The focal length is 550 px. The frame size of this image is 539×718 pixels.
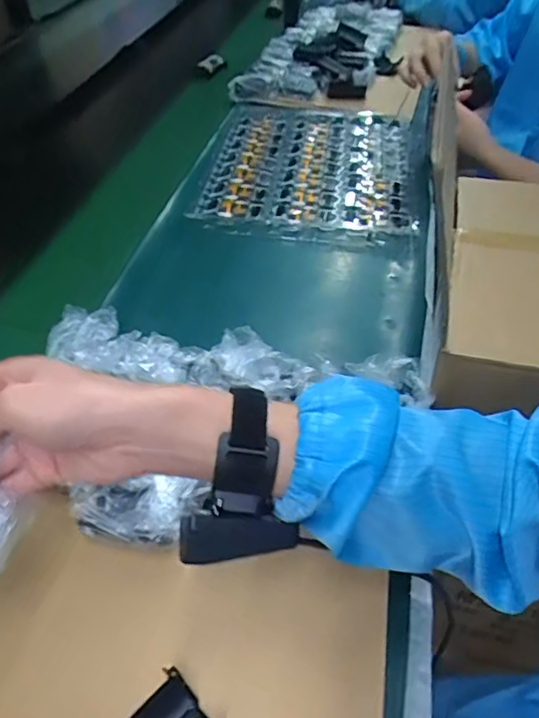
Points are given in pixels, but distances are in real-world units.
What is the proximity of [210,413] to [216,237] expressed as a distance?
42.2cm

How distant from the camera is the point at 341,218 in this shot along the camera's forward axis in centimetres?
71.4

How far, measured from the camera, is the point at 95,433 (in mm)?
302

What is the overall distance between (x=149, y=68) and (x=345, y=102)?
54.1cm

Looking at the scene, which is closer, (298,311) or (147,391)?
(147,391)

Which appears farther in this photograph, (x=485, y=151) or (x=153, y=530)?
(x=485, y=151)

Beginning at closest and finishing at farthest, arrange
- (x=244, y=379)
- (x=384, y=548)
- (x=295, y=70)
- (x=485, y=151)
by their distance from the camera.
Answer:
1. (x=384, y=548)
2. (x=244, y=379)
3. (x=485, y=151)
4. (x=295, y=70)

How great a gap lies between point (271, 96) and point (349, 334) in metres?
0.597

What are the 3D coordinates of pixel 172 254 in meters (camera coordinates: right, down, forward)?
(-0.115, -0.123, 0.644)

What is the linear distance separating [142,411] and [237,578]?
0.143 metres

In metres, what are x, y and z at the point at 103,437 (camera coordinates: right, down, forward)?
(-0.093, 0.044, 0.305)

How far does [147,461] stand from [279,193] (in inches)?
20.87

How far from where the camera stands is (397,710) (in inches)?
13.53

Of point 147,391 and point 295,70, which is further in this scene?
point 295,70

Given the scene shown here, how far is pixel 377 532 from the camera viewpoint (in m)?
0.331

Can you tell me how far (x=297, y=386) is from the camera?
0.476 meters

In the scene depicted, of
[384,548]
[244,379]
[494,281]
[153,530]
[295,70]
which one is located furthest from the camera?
[295,70]

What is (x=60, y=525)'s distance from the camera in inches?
16.22

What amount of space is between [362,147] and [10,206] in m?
0.782

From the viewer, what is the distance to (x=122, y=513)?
0.398m

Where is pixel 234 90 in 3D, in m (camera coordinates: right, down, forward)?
(-0.063, -0.485, 0.982)

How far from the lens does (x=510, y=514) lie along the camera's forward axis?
30.2 centimetres

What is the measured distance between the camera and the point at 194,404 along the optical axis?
0.315 meters
